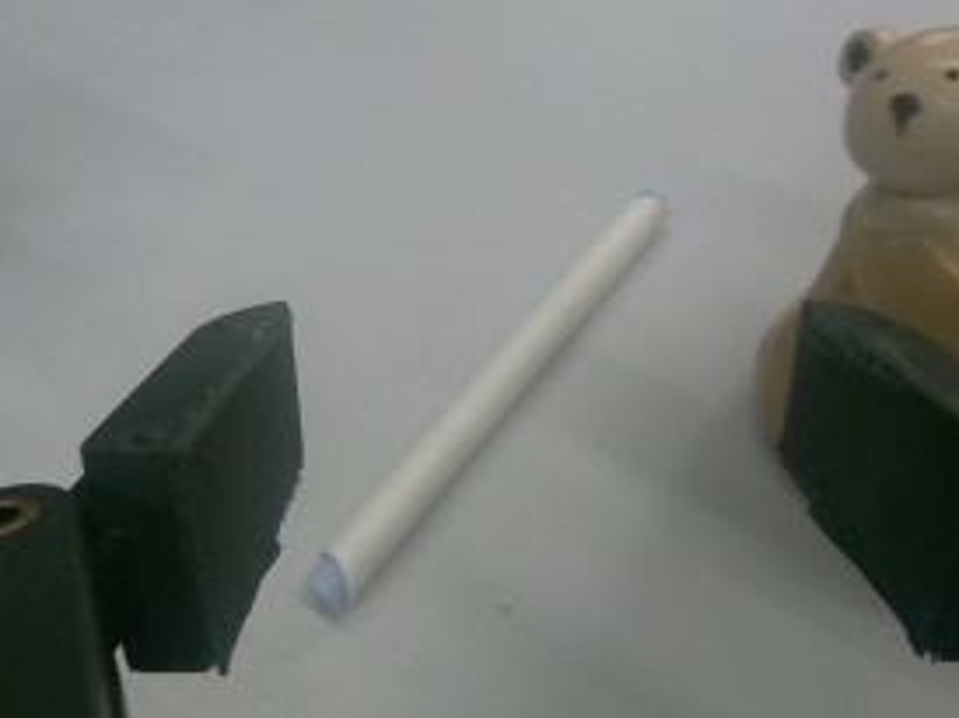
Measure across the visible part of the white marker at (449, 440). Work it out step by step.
Actual size ≈ 14.2 cm
Opposite edges: (319, 601), (649, 197)
Apparent size = sqrt((649 - 319)^2 + (601 - 197)^2) = 522 px
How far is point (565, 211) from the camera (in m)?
0.239
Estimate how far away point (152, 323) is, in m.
0.222
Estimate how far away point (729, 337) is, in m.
0.206
